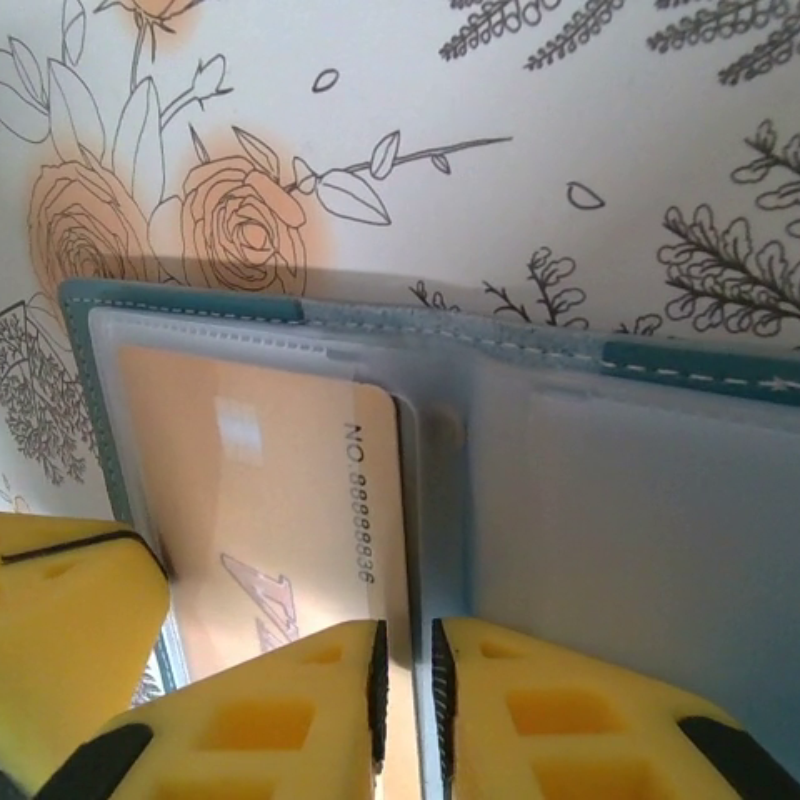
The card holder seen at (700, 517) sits 5cm from the gripper's fingertips.
